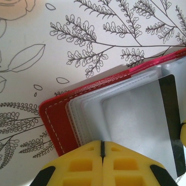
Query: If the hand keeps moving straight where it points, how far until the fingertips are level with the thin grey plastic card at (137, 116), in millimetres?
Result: around 14 millimetres
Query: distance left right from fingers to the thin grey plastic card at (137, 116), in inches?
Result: 0.9 inches right
